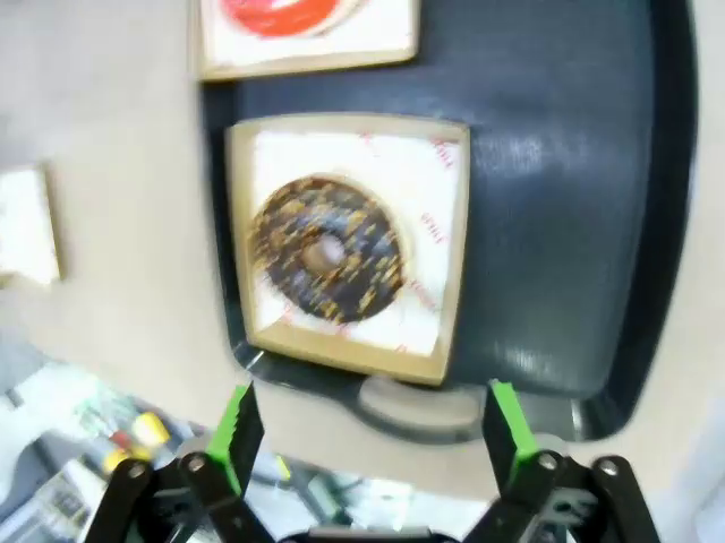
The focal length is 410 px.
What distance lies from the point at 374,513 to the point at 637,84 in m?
0.594

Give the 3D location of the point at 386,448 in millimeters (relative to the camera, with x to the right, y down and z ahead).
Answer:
(20, 139, 322)

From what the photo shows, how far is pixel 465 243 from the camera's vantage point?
0.778 feet

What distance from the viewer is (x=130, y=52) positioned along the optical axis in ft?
0.884

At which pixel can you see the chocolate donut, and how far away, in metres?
(326, 257), 0.235 metres

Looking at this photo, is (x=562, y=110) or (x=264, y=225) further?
(x=264, y=225)

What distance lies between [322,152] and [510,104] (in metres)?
0.107

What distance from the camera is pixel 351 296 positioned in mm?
239

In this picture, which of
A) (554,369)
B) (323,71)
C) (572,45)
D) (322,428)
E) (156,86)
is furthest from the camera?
(322,428)

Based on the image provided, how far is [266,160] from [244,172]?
1.7 centimetres

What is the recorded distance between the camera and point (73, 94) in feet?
1.005

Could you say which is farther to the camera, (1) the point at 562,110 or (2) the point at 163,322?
(2) the point at 163,322

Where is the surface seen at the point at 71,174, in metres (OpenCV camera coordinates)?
(-0.303, -0.110, 0.342)

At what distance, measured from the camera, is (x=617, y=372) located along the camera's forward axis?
8.86 inches

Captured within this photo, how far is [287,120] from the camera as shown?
0.712 feet

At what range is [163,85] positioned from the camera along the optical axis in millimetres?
270

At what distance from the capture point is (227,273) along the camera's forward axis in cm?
28.0

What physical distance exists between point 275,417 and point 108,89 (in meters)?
0.337
